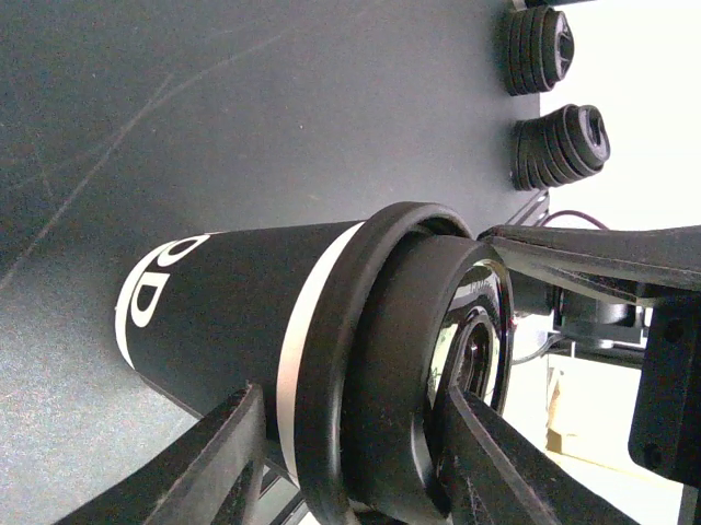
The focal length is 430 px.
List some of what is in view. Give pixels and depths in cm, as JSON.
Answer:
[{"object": "cup", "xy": [208, 317], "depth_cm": 11.4}, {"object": "lid", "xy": [335, 361], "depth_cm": 8.4}]

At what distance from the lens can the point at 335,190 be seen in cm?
25.0

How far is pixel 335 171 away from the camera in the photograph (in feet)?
0.817

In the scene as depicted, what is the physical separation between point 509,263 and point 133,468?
0.157m

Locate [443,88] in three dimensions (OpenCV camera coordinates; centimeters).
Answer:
(7.6, -14.7, 35.5)

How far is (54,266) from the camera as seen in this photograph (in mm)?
136

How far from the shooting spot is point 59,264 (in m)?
0.138

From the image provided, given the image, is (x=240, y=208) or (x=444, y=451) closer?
(x=444, y=451)

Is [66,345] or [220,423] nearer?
[220,423]

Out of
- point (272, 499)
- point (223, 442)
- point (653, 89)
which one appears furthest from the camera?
point (653, 89)

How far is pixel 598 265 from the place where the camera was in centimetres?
10.5

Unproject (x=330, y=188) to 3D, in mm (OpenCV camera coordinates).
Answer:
(-12, -44, 247)

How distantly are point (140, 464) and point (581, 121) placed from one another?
0.519 meters

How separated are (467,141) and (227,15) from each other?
279 millimetres

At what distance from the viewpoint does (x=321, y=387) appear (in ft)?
0.275

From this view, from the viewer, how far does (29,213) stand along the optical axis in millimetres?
130

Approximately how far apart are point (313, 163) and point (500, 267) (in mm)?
143

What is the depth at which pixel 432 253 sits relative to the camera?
9.8cm
